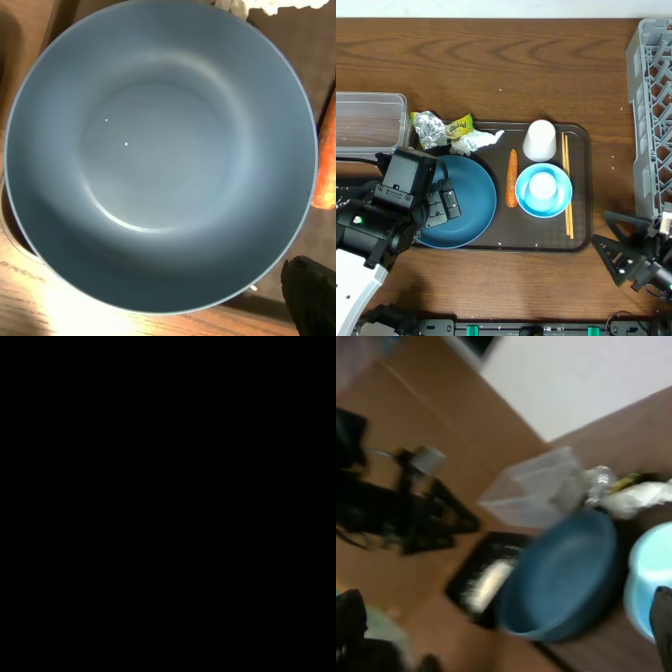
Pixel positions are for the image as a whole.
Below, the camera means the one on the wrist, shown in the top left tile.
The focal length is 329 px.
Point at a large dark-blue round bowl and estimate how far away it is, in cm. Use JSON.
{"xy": [157, 150], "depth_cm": 25.3}
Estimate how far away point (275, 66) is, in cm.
21.6
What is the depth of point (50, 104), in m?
0.224
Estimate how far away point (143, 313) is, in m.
0.207
